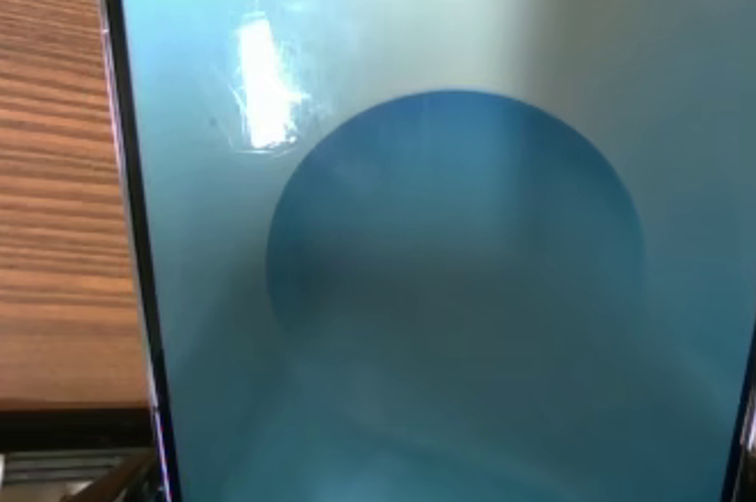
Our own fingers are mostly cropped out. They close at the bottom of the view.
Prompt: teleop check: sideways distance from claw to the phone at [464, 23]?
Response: Right 0.002 metres

